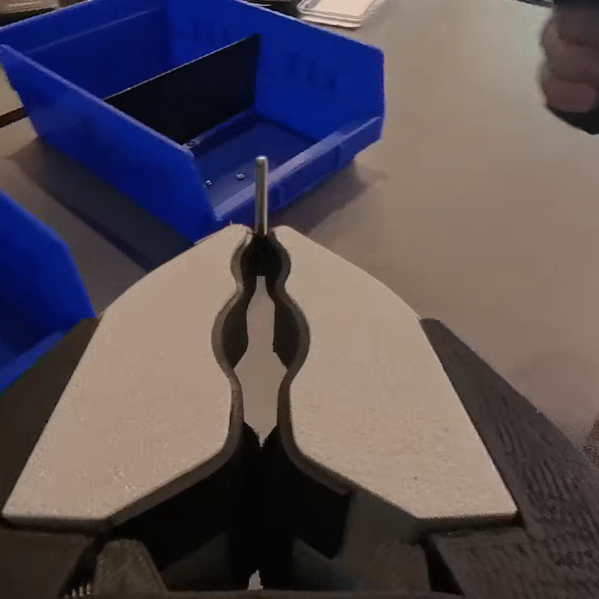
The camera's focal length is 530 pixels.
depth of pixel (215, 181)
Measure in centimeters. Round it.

47

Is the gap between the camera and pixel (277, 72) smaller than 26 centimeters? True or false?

false

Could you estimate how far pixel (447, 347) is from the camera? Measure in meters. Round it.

0.09

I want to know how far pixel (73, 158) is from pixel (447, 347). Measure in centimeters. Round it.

48

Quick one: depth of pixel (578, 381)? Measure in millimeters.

348

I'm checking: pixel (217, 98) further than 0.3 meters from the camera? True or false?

true

